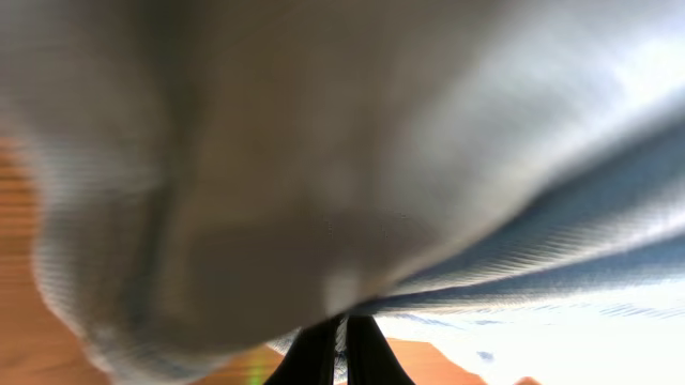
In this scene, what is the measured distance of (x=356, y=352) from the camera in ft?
0.216
